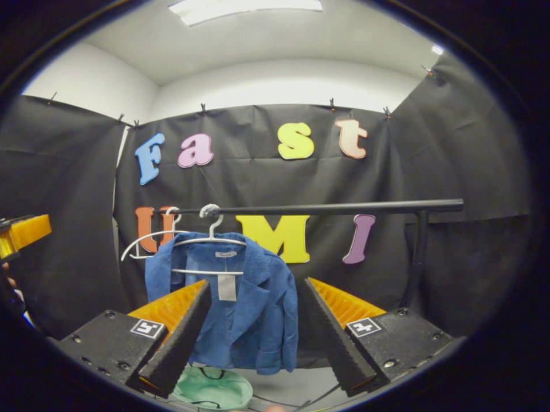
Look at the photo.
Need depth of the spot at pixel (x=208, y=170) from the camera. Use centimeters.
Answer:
The camera sees the spot at pixel (x=208, y=170) at a depth of 87.9 cm.
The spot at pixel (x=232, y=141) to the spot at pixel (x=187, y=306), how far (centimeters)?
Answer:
The 3D distance between the spot at pixel (x=232, y=141) and the spot at pixel (x=187, y=306) comes to 95.6 cm.
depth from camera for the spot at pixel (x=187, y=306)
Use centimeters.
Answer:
The spot at pixel (x=187, y=306) lies at roughly 9.9 cm from the camera.
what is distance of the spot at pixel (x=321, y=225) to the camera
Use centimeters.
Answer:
The distance from the camera to the spot at pixel (x=321, y=225) is 86.6 cm.
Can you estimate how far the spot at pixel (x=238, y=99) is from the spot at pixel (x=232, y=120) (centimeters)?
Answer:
Measured in 3D, the distance from the spot at pixel (x=232, y=120) to the spot at pixel (x=238, y=99) is 68.9 cm.
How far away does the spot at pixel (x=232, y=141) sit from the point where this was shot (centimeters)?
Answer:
The image puts the spot at pixel (x=232, y=141) at a depth of 91.1 cm.
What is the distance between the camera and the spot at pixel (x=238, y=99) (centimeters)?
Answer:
From where the picture was taken, the spot at pixel (x=238, y=99) is about 136.2 cm away.
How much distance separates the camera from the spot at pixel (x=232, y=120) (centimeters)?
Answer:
The camera is separated from the spot at pixel (x=232, y=120) by 92.8 cm.
